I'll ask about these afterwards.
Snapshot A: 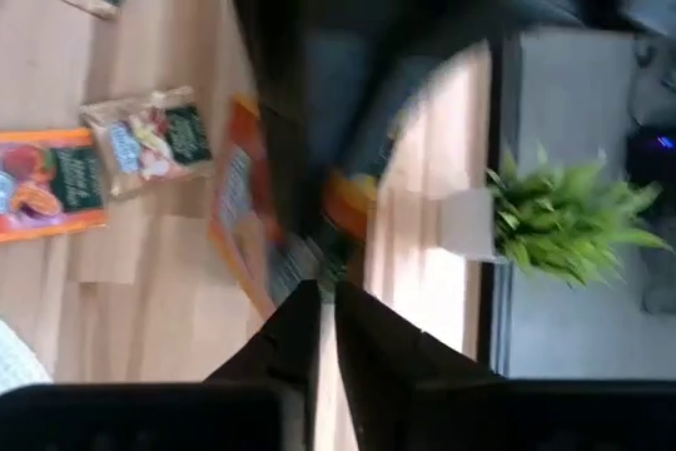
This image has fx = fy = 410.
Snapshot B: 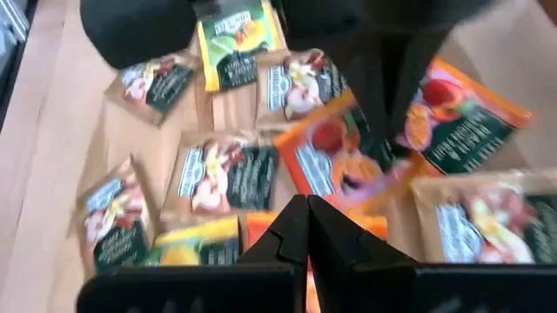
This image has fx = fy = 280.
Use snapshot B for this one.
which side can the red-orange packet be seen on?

right

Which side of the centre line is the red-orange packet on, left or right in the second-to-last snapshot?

left

